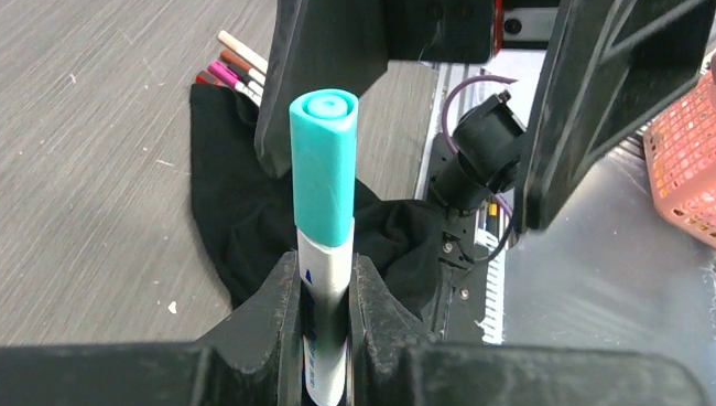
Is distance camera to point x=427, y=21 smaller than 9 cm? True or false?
False.

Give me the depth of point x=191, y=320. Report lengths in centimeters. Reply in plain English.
Point x=191, y=320 lies at roughly 39.3 cm from the camera.

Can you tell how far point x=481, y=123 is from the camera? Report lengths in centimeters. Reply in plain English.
The camera sees point x=481, y=123 at a depth of 49.3 cm.

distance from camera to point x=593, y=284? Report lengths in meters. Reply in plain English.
The range from the camera to point x=593, y=284 is 0.622 m.

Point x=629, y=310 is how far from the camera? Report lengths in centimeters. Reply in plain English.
In camera coordinates, point x=629, y=310 has a depth of 62.1 cm.

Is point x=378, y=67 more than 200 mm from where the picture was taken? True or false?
False.

